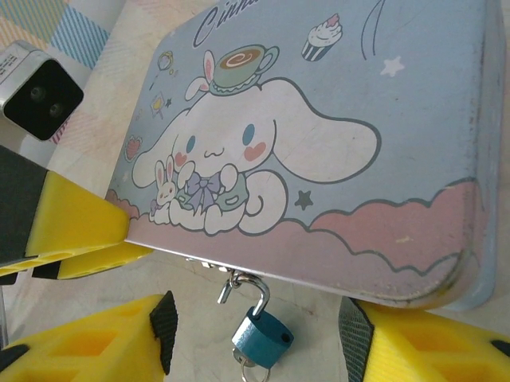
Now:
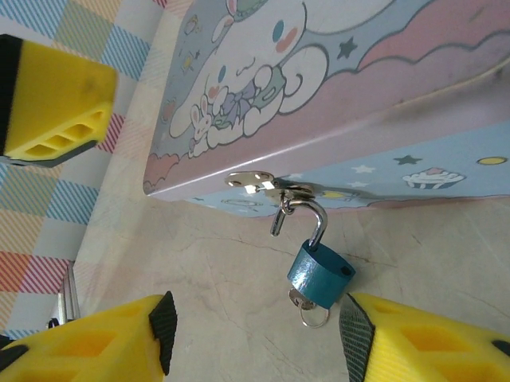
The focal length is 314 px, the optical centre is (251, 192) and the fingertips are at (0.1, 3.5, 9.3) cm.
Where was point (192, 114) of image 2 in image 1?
[157, 170]
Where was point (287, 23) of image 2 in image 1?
[257, 132]
